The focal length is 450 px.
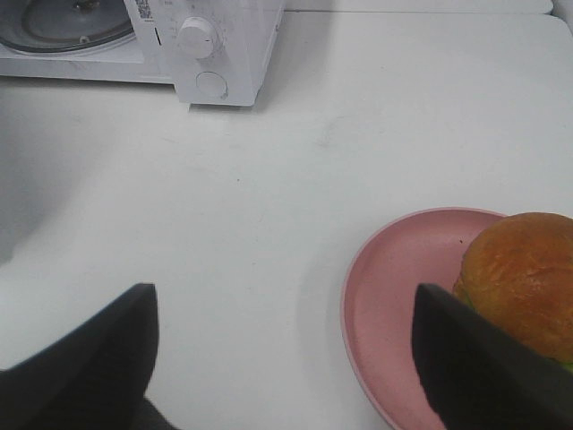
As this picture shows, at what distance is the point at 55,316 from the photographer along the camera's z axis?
384 mm

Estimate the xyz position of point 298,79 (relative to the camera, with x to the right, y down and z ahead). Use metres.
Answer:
(0.015, -0.152, 0.576)

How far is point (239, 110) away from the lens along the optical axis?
1.787 ft

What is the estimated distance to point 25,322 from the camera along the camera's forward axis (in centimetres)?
38.2

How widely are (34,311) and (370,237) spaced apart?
0.984ft

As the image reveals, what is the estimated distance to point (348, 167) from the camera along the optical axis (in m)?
0.469

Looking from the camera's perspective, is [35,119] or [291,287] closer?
[291,287]

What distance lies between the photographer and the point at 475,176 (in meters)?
0.449

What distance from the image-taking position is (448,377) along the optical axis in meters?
0.100

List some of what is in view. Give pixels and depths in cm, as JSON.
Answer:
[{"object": "burger", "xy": [523, 273], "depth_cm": 27.9}]

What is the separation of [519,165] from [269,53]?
0.323 metres

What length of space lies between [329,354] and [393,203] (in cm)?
16.0

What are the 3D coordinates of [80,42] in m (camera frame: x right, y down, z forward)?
(-0.253, -0.190, 0.553)

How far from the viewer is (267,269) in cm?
39.6

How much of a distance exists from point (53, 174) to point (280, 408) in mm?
349

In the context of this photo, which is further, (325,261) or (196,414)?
(325,261)

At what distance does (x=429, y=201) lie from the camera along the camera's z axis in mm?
432

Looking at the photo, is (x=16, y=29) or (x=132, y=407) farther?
(x=16, y=29)
